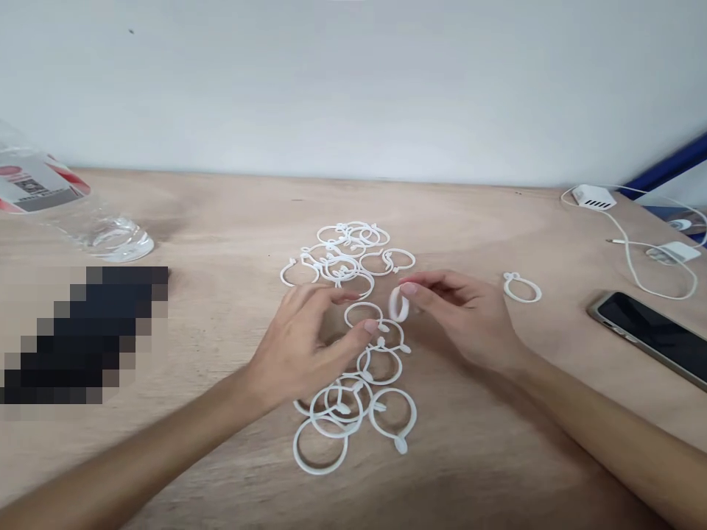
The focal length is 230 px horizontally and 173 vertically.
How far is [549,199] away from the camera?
1.559 feet

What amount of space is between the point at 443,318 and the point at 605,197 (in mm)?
576

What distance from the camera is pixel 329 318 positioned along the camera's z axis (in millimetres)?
257

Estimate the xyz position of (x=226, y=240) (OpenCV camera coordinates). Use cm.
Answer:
(-17.9, -4.6, 31.6)

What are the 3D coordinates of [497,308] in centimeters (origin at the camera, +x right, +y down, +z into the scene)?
(11.3, 4.5, 18.3)

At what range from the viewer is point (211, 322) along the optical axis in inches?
9.44

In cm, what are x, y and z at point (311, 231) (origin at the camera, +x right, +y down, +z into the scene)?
(-6.4, -6.7, 34.4)

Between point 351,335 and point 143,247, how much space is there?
0.303 metres

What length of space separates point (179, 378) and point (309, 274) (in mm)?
182

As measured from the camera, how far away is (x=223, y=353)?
0.223m

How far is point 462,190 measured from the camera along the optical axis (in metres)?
0.461

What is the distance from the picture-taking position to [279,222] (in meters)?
0.348

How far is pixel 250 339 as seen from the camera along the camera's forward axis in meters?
0.233

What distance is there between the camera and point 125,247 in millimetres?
273

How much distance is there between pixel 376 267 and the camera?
1.056 feet

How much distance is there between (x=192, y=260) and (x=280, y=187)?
0.222 m
